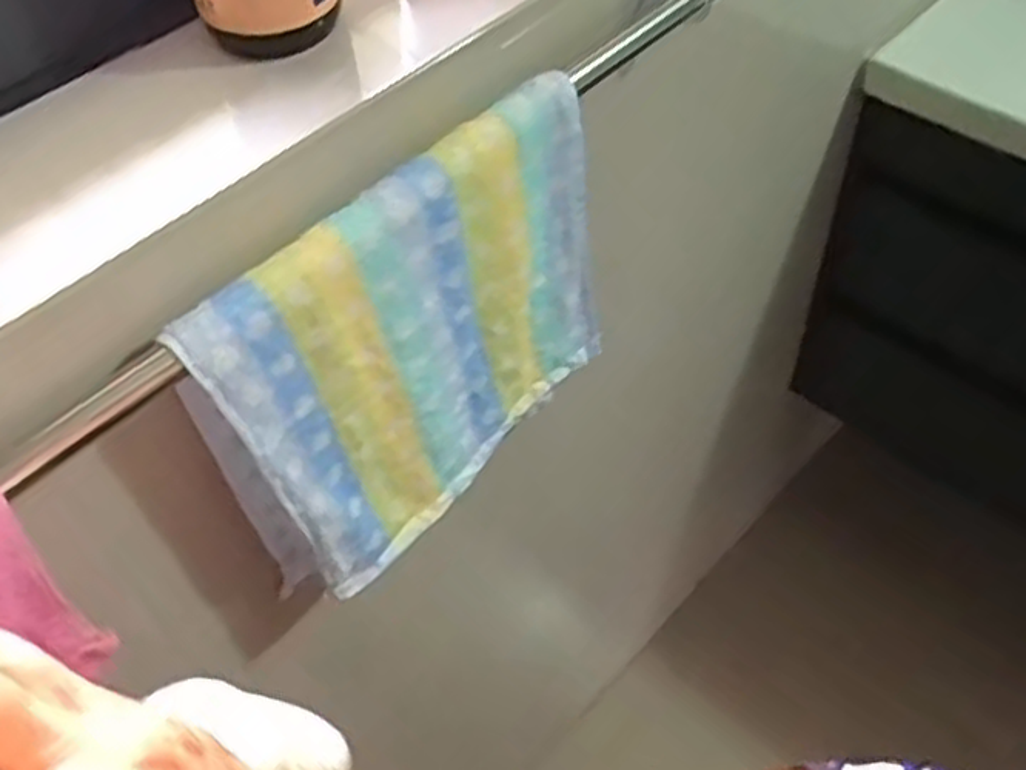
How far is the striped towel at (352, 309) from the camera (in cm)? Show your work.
Edge pixels: (183, 366), (578, 94)
True size ≈ 26.0 cm
Size in pixels = √((578 − 183)² + (366 − 94)²) = 480 px
Focal length ≈ 990 px
Depth = focal length × true size / size in pixels = 990 × 26.0 / 480 = 53.6 cm
